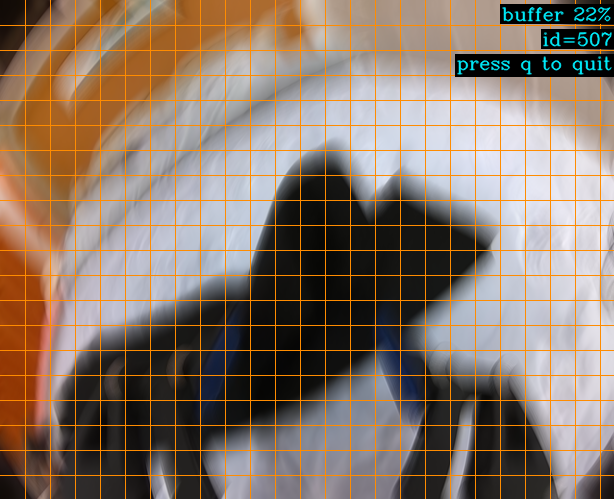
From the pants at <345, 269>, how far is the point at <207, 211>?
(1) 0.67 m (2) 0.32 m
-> (2)
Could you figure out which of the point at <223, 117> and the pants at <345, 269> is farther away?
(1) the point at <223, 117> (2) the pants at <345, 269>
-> (1)
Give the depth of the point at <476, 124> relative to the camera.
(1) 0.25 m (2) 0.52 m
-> (1)
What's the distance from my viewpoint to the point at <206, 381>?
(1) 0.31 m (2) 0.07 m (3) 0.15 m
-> (2)
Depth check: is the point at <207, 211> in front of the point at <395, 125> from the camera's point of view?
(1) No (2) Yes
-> (1)
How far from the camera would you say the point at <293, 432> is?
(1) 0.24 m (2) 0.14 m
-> (2)
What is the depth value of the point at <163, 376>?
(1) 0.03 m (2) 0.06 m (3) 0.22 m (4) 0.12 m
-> (2)
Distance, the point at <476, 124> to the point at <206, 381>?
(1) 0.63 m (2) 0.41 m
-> (2)
